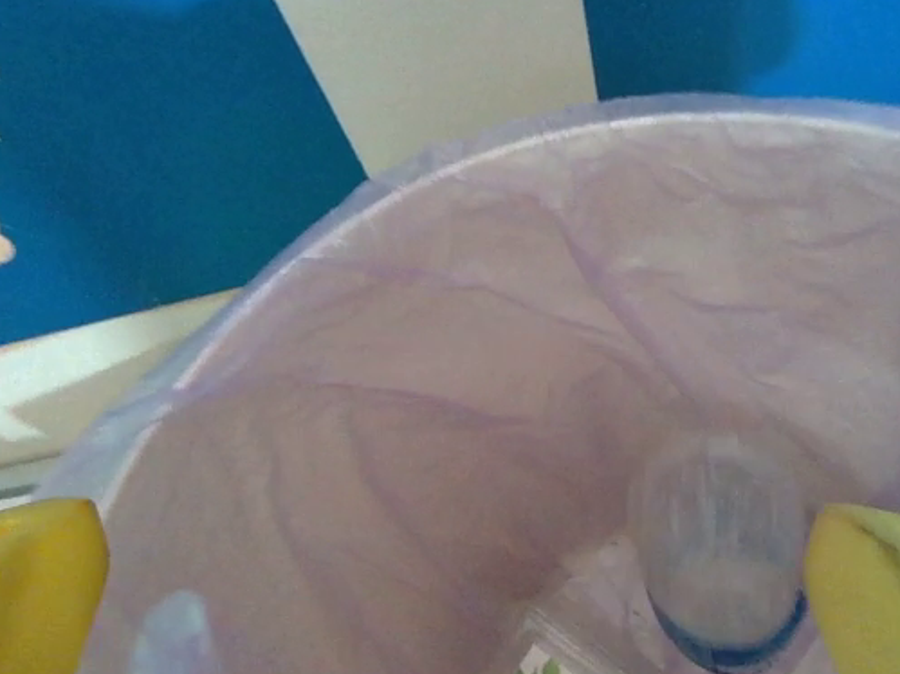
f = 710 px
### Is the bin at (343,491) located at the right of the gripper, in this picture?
no

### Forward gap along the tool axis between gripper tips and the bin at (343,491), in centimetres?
11.4

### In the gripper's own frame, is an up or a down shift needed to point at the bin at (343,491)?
down

